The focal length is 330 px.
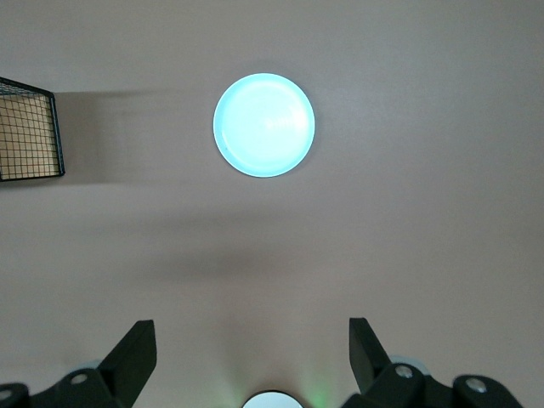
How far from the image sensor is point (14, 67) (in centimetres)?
60.8

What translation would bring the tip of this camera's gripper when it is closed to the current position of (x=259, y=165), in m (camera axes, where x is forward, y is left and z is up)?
(0.458, 0.016, 0.135)

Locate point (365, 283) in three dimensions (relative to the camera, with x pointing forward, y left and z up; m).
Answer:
(0.655, -0.183, -0.156)

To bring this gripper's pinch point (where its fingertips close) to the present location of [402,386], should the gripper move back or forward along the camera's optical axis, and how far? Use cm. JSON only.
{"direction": "back", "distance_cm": 6.7}

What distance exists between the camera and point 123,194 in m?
0.643

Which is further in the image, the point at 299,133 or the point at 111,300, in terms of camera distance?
the point at 111,300

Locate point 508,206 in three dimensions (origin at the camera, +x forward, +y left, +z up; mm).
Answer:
(620, -446, -3)

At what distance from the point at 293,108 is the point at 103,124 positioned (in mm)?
362

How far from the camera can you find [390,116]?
0.601 m

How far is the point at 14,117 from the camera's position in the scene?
0.601 meters

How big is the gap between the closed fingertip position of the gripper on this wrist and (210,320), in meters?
0.559

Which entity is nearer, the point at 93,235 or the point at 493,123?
the point at 493,123

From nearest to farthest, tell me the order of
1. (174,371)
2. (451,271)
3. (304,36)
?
(304,36), (451,271), (174,371)

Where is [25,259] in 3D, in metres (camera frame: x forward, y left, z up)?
(0.673, 0.514, -0.112)

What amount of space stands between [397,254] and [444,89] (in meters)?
0.318

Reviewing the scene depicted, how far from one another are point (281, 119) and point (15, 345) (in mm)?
742

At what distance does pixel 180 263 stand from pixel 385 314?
16.79 inches

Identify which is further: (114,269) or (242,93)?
(114,269)

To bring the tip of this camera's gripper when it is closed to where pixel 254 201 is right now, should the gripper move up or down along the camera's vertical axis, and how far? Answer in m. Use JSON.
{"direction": "up", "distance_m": 0.068}

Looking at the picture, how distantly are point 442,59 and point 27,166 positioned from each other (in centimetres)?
79.1

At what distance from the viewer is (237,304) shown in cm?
67.2

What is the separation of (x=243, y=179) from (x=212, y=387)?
455mm

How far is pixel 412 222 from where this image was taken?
2.072ft

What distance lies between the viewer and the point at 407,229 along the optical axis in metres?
0.634

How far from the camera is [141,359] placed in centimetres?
13.4

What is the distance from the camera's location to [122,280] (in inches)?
26.47

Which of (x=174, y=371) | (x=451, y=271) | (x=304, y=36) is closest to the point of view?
(x=304, y=36)
